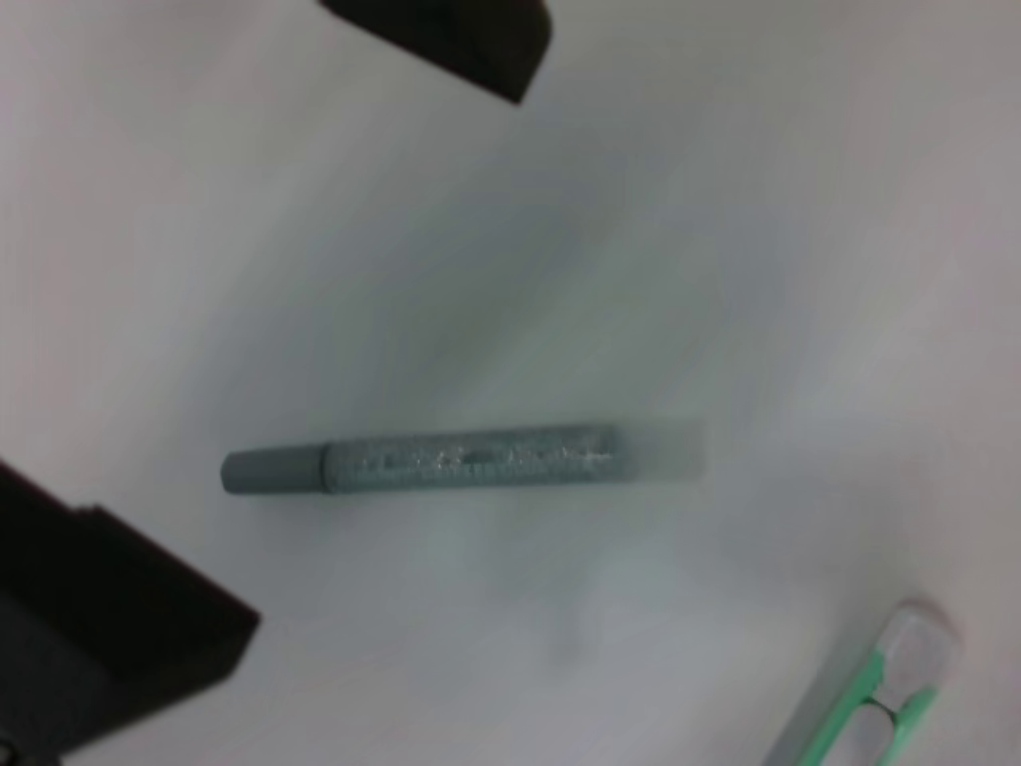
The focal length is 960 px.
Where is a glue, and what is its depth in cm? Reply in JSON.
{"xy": [428, 463], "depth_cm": 24.5}
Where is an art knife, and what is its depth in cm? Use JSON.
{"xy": [870, 702], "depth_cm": 20.7}
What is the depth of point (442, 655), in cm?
25.1
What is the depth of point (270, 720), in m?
0.27
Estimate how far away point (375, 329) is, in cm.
26.3
